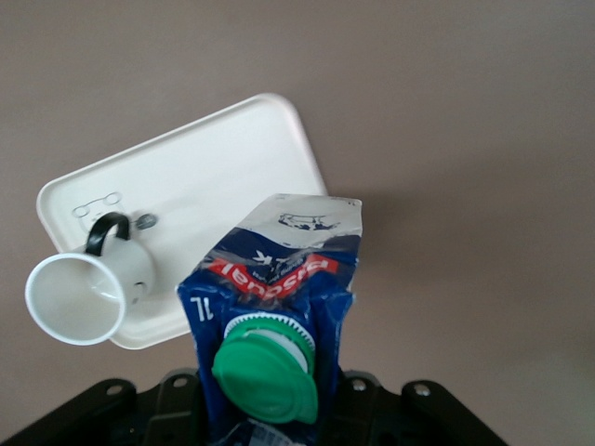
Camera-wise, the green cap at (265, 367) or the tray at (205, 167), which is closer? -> the green cap
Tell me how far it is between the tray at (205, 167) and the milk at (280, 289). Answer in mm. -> around 305mm
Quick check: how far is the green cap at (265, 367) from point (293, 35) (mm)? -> around 351mm
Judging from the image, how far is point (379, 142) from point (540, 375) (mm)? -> around 362mm
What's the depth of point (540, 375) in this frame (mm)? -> around 452mm
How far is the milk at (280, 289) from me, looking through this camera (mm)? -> around 120mm
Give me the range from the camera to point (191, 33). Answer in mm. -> around 368mm
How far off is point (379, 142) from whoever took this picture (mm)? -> around 390mm
